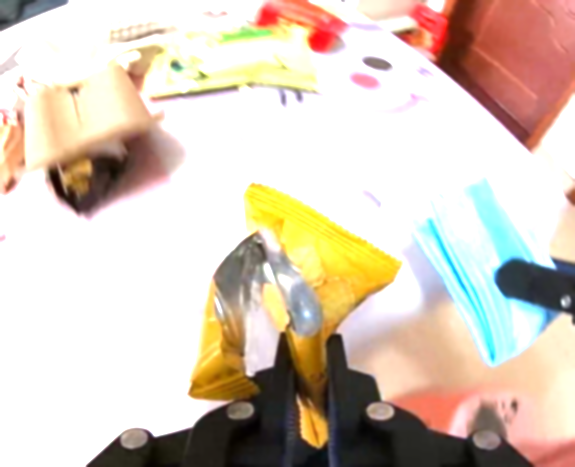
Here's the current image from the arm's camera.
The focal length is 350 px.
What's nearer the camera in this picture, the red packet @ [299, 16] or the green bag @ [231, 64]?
the green bag
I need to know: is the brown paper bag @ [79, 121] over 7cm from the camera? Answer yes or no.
yes
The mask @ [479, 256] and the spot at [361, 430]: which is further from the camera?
the mask @ [479, 256]
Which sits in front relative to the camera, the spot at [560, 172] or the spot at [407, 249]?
the spot at [407, 249]
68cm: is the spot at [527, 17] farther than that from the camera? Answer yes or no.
yes
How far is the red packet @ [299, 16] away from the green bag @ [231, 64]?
12.5cm
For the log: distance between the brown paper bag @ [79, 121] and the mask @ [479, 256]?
21.6cm
